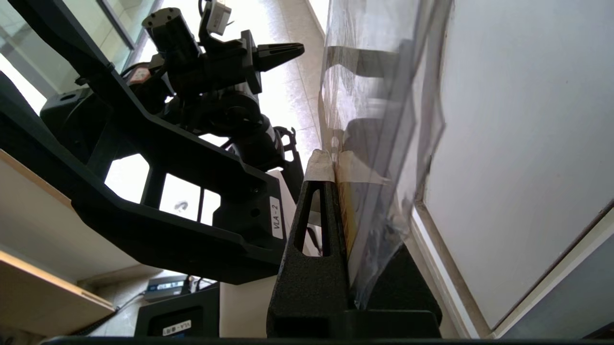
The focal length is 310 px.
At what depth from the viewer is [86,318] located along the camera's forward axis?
1.37 m

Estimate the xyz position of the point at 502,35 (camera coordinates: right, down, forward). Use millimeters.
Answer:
(357, -254, 564)

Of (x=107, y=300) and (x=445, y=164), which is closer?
(x=445, y=164)

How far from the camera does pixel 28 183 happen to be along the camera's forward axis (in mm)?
1037

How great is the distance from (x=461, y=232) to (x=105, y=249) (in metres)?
1.44

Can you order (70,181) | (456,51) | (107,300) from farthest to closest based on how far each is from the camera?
(107,300), (456,51), (70,181)

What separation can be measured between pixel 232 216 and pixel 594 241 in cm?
54.7

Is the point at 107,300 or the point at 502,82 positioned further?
the point at 107,300

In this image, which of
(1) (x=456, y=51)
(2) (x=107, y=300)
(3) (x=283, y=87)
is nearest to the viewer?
(1) (x=456, y=51)

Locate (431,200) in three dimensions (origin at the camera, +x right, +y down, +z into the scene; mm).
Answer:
(502, 107, 1263)

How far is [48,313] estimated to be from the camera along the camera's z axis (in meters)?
1.26

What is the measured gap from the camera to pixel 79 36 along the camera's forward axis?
17.0cm

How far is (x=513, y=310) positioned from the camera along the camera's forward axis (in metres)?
0.79

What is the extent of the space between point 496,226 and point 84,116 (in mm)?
890

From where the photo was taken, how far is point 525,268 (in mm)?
682

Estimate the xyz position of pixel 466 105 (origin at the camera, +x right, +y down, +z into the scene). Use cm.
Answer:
(38.7, -16.9, 75.7)

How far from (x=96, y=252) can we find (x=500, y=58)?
159.8 centimetres

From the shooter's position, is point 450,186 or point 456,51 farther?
point 450,186

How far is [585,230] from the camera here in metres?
0.48

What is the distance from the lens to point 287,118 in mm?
2065

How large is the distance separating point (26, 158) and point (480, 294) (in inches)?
46.77

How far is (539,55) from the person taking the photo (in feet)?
1.60

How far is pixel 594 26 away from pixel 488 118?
294 mm
